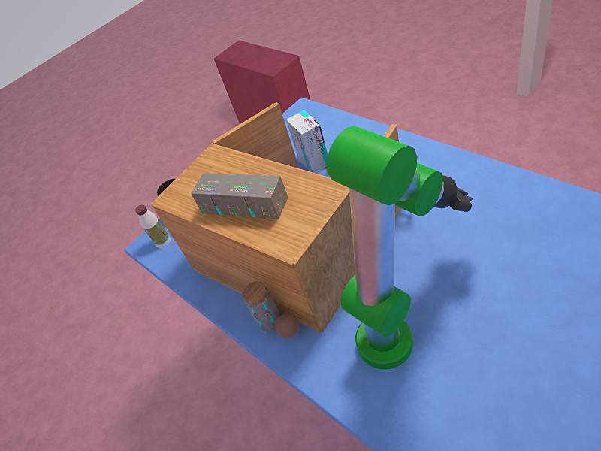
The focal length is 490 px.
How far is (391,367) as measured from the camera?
1056 mm

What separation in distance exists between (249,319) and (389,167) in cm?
67.3

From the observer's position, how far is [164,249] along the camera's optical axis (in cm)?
146.8

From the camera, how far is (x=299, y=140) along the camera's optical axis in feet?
4.80

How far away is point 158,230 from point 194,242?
0.28 metres

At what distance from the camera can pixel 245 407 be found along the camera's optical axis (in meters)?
2.06

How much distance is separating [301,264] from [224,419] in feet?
4.37

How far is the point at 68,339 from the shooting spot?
252.4 centimetres

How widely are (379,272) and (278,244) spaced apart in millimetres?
236

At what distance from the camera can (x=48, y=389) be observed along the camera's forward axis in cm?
234.9

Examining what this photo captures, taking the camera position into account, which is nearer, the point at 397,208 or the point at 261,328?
the point at 261,328

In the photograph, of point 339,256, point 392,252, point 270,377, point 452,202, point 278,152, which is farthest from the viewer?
point 270,377

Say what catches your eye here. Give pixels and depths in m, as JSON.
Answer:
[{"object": "jar", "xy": [261, 306], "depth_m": 1.104}, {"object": "ball", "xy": [287, 325], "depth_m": 1.131}, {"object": "box", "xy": [240, 195], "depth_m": 1.030}]

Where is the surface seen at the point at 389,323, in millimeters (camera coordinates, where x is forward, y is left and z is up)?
(937, -171, -188)

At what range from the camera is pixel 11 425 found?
2.27 meters

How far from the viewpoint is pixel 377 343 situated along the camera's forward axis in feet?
3.38

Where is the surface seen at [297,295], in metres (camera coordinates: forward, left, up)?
(1.070, 0.007, -0.154)

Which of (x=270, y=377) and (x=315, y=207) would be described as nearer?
(x=315, y=207)
